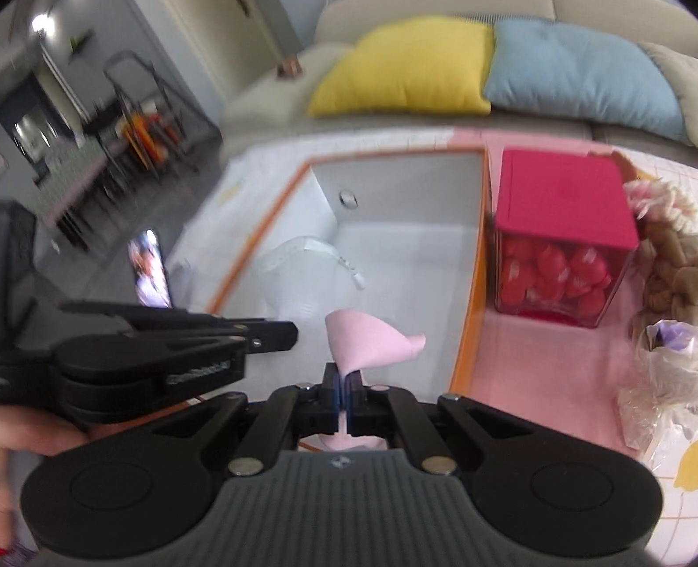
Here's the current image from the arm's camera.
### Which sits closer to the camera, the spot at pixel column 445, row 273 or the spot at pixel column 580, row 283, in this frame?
the spot at pixel column 580, row 283

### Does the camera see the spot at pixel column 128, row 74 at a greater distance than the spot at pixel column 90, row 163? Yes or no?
no

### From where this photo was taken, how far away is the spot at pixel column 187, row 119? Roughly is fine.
about 82 inches

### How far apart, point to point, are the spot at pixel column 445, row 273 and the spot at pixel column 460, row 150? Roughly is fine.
about 5 inches

